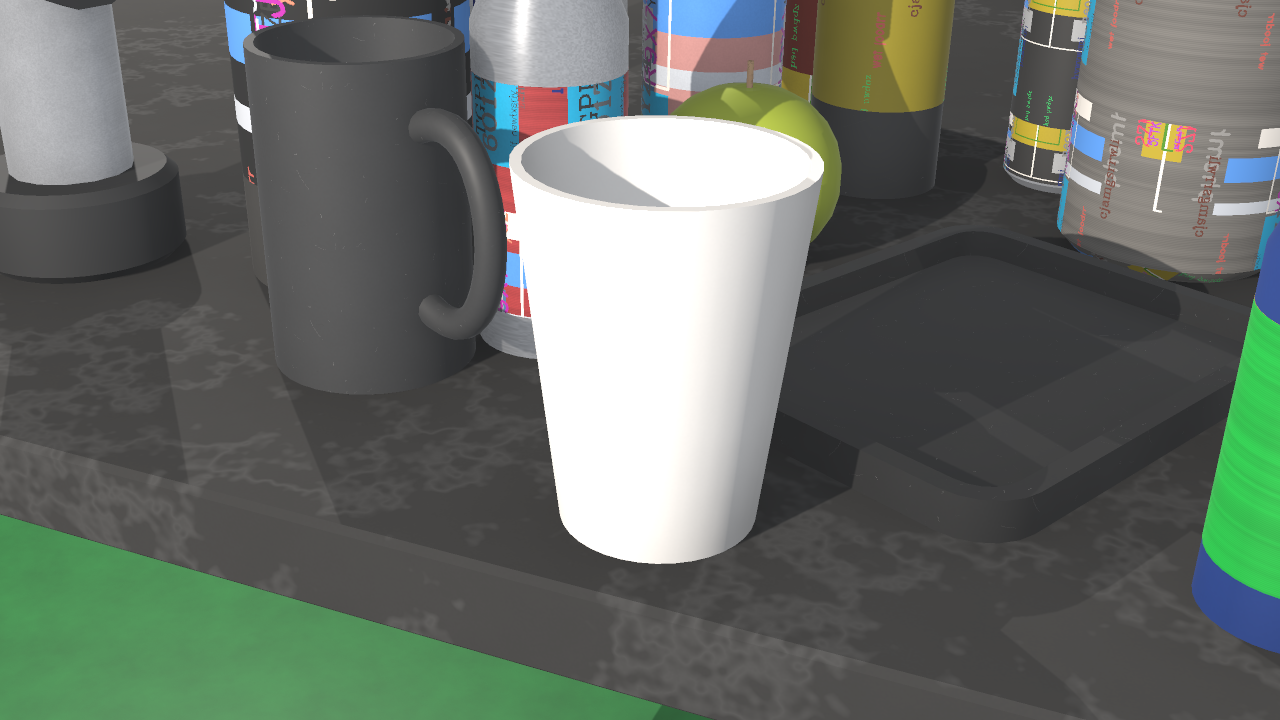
> Which sits closer to the camera, the cup at (662, 319) or the mug at (372, 201), in this frame?
the cup
> Depth to the surface at (467, 22), please.
523 millimeters
> Camera distance of the surface at (662, 456)?
358 millimeters
